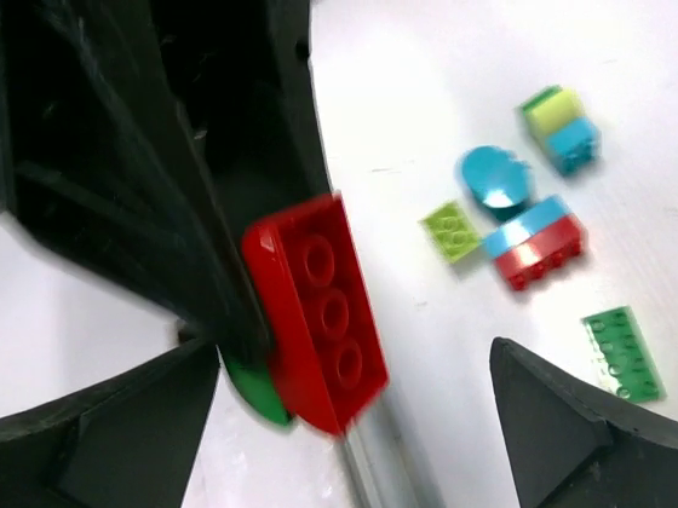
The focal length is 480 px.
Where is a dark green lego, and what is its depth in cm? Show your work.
Pixel: (625, 365)
Endpoints: (598, 366), (646, 350)
Size in the image = sqrt((646 - 598)^2 + (366 - 350)^2) = 51 px
Actual size ≈ 3.2 cm
Depth = focal length * actual size / size in the image = 480 * 3.2 / 51 = 30.1 cm
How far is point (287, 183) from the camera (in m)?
0.149
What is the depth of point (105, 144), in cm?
12.0
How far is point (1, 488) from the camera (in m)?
0.064
